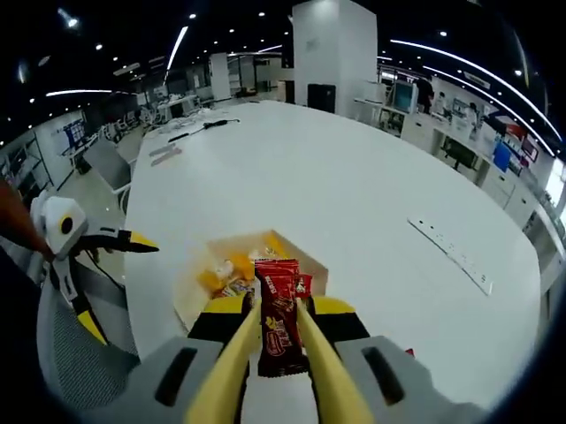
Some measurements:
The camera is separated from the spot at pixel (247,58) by 458 cm.
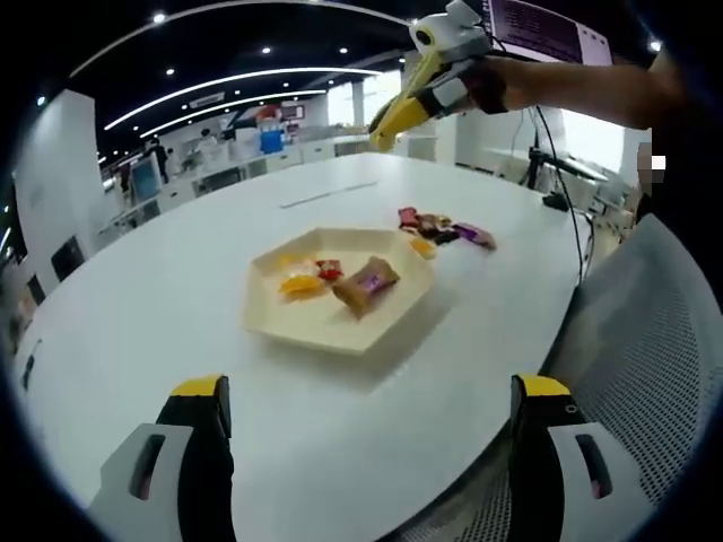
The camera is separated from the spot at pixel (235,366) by 19 cm.
